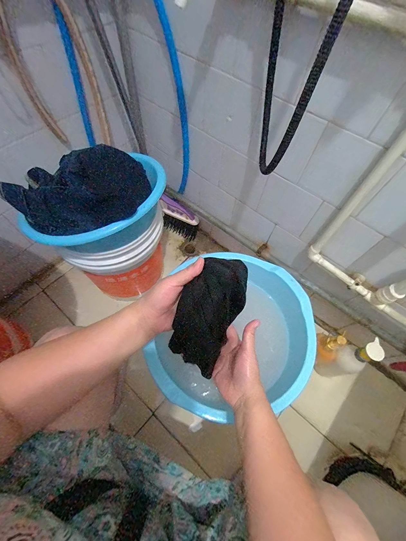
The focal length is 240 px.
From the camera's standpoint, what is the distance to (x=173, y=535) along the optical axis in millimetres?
339

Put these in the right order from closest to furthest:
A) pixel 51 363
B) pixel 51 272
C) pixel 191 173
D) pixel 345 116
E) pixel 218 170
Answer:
pixel 51 363 < pixel 345 116 < pixel 218 170 < pixel 191 173 < pixel 51 272

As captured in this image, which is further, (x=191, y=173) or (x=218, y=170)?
(x=191, y=173)

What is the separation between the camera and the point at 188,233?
39.88 inches

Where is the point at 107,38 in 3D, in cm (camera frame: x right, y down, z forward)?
(-22.9, -55.6, 56.6)

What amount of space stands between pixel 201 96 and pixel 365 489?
1.109 meters

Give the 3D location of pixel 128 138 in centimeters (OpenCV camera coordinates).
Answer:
(-25.3, -44.8, 79.9)

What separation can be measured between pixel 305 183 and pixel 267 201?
0.125 m

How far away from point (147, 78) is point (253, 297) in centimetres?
69.3

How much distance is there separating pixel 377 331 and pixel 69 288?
1074 mm

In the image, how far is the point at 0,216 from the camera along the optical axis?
0.687 m

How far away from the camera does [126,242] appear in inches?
21.84

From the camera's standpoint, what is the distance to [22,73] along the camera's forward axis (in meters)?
0.506

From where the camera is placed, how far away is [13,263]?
78.1cm

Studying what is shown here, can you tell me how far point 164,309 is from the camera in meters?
0.329

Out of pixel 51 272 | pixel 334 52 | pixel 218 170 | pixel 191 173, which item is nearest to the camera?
pixel 334 52

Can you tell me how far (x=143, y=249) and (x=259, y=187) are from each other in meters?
0.360

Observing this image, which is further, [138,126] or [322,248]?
[138,126]

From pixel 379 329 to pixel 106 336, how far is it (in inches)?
28.39

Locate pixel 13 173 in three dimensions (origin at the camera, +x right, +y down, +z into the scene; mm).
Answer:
(-539, -275, 672)

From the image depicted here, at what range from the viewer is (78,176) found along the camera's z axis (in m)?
0.570

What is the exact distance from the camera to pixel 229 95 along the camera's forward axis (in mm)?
538

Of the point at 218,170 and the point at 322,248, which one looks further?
the point at 218,170
